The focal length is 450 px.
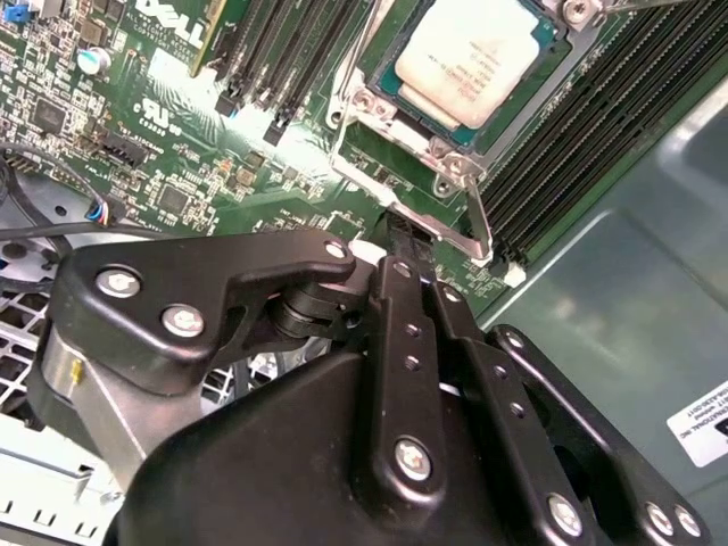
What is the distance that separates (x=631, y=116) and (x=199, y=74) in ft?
0.556

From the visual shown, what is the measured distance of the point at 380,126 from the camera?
184mm

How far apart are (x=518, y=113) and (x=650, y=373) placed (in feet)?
0.359

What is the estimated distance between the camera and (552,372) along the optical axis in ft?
0.367

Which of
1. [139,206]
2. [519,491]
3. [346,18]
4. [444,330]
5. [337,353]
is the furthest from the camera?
[139,206]

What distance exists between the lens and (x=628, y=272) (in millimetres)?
175

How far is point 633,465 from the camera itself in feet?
0.294

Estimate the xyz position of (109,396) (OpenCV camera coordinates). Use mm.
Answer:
(-38, 19, 67)

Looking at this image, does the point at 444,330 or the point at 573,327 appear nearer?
the point at 444,330

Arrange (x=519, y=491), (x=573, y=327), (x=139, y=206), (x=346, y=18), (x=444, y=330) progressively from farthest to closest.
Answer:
1. (x=139, y=206)
2. (x=573, y=327)
3. (x=346, y=18)
4. (x=444, y=330)
5. (x=519, y=491)

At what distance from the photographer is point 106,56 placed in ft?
0.575

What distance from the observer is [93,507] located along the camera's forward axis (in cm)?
20.5

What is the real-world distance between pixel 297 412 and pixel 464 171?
0.496 ft

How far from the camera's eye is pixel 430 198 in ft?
0.680

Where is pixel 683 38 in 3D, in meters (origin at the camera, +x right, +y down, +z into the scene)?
(0.120, -0.087, 0.167)

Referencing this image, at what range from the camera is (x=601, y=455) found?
9.3 cm

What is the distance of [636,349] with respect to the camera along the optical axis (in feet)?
0.511

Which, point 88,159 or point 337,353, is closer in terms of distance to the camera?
point 337,353

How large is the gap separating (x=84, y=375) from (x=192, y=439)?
0.083 feet

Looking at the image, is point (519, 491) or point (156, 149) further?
point (156, 149)

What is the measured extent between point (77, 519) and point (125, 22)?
0.220 meters

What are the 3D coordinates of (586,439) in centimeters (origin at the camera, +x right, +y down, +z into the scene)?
(4.8, 3.6, 9.7)

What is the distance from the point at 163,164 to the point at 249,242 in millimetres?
126
